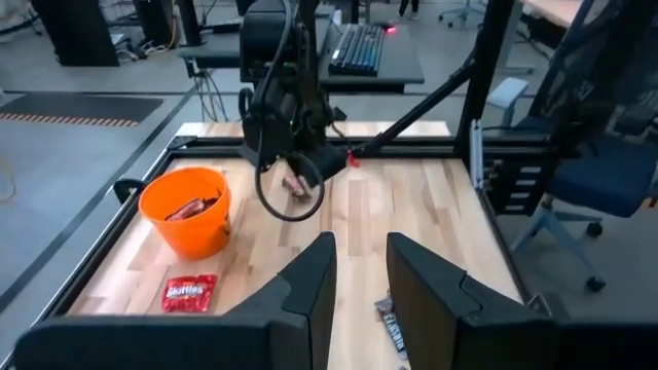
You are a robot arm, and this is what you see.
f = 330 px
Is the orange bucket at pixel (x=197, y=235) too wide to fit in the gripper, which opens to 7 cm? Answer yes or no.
yes

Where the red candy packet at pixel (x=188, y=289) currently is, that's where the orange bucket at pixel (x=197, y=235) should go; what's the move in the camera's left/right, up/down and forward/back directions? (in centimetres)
0.9 to the left, 8.5 down, 1.7 back

